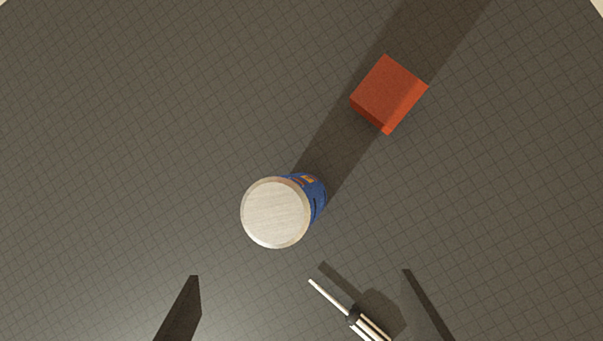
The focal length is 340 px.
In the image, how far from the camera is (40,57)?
1.409ft

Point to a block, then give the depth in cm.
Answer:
[387,94], 31.1 cm

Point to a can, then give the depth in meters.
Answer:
(282, 208), 0.243 meters

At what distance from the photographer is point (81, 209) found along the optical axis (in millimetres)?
423

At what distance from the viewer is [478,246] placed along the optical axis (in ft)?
1.14

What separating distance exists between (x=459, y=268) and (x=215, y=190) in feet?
0.91

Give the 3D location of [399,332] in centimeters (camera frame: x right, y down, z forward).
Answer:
(10.5, 17.2, 36.2)

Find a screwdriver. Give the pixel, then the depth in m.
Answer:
(355, 318), 0.352 m

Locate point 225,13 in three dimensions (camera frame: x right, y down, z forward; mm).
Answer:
(-87, -180, 388)

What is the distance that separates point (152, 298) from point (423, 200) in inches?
13.17

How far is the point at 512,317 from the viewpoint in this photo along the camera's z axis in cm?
34.3

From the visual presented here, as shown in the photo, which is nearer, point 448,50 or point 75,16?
point 448,50

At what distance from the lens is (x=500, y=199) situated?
13.52 inches

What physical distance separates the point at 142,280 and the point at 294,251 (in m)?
0.19

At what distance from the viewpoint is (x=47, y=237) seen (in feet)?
1.42

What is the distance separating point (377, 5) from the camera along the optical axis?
360mm

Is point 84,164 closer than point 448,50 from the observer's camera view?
No

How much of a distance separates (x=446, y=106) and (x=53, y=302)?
1.725 feet

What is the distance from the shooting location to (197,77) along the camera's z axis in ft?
1.30
